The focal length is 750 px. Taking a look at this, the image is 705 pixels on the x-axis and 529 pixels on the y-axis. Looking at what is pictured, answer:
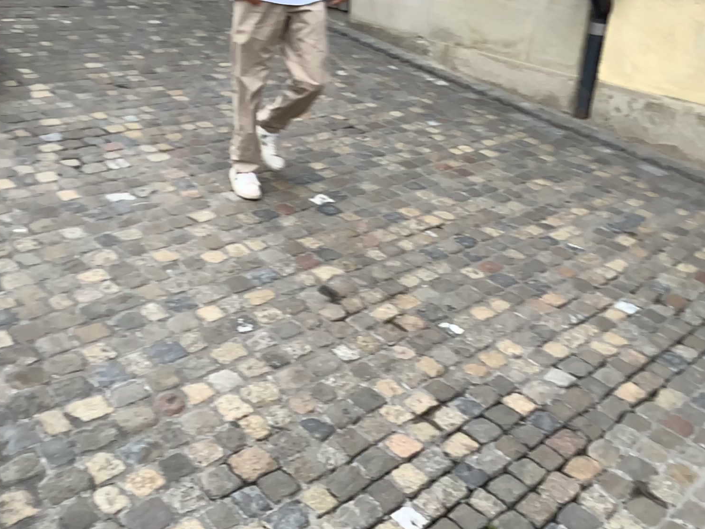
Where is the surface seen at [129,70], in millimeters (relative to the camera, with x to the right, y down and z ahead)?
(-1375, -1194, 4634)

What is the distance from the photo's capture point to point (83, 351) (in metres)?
2.18

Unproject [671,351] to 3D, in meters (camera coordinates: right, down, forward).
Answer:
(1.10, 0.30, 2.60)

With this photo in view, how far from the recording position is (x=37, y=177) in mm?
3150

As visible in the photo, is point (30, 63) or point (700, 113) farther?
point (30, 63)

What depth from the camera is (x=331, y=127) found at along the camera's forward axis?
424 centimetres

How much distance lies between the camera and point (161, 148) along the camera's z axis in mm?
3630

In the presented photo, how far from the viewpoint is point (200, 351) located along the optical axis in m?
2.26

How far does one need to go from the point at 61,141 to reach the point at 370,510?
2.51 m

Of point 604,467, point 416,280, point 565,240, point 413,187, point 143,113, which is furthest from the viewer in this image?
point 143,113

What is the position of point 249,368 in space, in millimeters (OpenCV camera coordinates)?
(-304, 308, 2220)

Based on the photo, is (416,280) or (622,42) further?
(622,42)

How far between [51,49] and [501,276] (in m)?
3.45

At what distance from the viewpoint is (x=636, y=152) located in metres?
4.51

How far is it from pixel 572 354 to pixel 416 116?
2454 millimetres

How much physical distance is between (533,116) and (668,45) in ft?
3.13

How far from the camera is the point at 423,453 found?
2.00 m

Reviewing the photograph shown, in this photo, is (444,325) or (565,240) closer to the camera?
(444,325)

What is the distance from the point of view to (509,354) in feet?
8.06

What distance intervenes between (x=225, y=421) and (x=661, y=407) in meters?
1.32

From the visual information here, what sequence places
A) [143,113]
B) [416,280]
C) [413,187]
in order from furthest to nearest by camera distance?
1. [143,113]
2. [413,187]
3. [416,280]

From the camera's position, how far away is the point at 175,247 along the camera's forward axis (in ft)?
9.16

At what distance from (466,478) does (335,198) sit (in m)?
1.70
